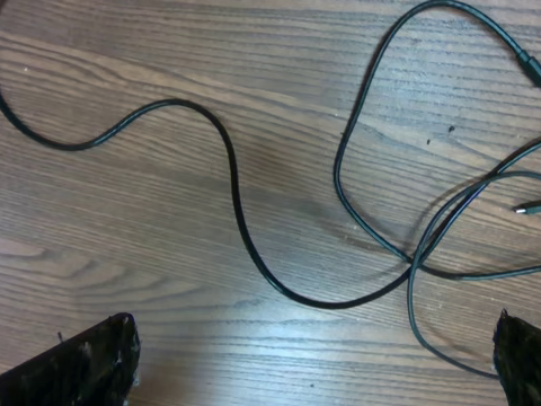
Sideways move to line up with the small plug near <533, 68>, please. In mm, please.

150 mm to the right

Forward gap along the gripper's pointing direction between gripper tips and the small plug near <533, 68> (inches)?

about 7.9 in

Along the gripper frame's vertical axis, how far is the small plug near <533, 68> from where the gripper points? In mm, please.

45 mm up

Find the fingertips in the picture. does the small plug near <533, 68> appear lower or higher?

higher

